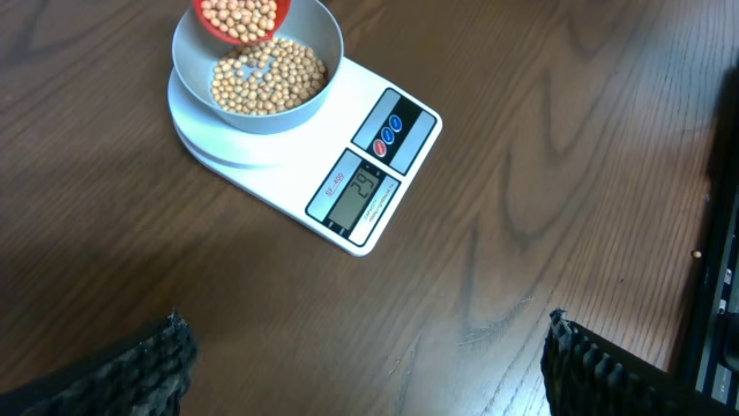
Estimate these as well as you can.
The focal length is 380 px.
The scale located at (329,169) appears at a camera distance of 311 millimeters.
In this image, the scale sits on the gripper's left.
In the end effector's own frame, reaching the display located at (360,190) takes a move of 10 millimeters left, 52 millimeters down and 217 millimeters forward.
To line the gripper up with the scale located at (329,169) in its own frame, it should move 35 millimeters left and 36 millimeters down.
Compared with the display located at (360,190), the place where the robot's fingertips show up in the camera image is lower.
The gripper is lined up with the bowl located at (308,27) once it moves 53 millimeters left and 71 millimeters up.
